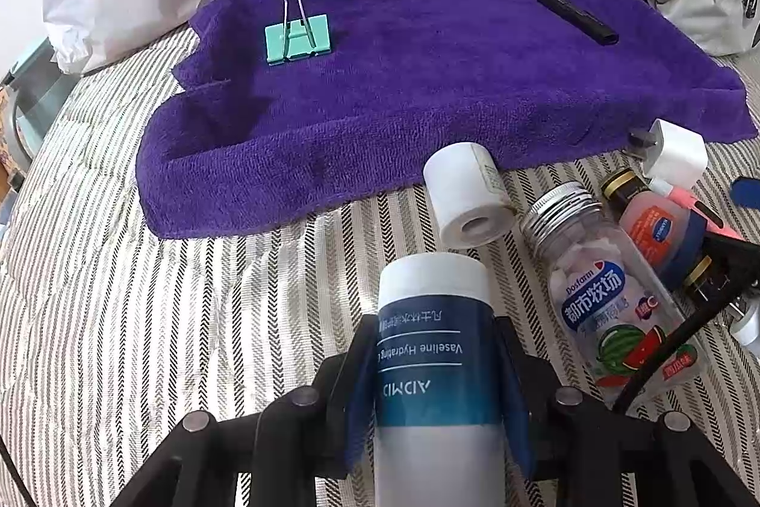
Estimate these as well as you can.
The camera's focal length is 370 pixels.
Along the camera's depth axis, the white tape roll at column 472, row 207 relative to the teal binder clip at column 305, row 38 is closer.
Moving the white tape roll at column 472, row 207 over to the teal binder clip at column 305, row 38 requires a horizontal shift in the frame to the left.
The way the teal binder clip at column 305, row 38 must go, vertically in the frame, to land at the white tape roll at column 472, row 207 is down.
